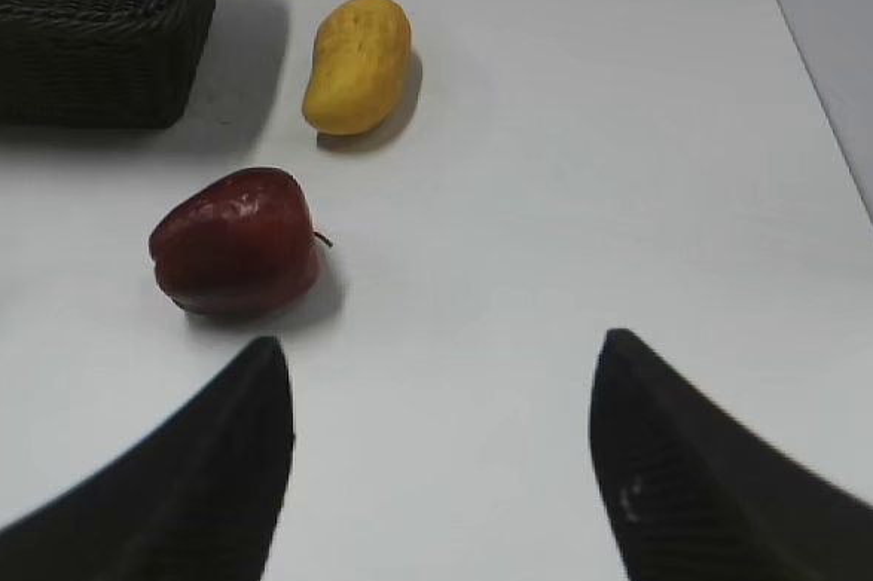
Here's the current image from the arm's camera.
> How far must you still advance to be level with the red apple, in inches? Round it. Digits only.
8
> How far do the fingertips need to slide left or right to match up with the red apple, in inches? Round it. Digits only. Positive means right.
-4
